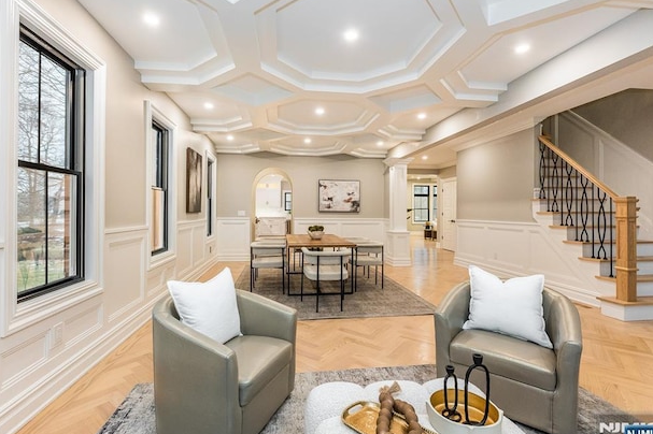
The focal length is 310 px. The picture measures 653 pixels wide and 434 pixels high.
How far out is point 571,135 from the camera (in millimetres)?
5331

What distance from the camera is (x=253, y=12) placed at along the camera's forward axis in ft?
7.41

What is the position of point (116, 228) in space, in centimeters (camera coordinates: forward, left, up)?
(278, 193, -10)

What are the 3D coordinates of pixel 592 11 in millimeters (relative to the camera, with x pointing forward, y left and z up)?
(2426, -2073, 1609)

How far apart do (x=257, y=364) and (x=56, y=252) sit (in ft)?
5.88

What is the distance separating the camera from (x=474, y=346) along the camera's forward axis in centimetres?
186

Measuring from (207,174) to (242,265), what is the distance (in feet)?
7.00

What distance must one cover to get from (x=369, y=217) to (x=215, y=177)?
399cm

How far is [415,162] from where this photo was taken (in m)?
9.11

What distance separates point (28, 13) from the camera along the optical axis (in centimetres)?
176

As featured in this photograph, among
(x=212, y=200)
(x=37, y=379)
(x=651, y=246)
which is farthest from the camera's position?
(x=212, y=200)

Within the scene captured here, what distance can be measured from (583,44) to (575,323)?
2.66 metres

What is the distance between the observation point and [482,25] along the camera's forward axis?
2425mm

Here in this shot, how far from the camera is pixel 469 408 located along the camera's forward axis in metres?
1.23

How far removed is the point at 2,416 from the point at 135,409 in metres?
0.62

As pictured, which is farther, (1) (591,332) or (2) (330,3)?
(1) (591,332)

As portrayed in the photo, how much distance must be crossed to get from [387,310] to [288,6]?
328 centimetres

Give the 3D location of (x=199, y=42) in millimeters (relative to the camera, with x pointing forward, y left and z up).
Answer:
(2847, 1197, 1644)

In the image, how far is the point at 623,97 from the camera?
471 cm

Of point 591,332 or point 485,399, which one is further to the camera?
point 591,332

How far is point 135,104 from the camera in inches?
124

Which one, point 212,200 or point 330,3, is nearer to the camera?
point 330,3

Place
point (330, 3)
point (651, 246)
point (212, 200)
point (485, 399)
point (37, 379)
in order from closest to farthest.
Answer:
point (485, 399), point (37, 379), point (330, 3), point (651, 246), point (212, 200)
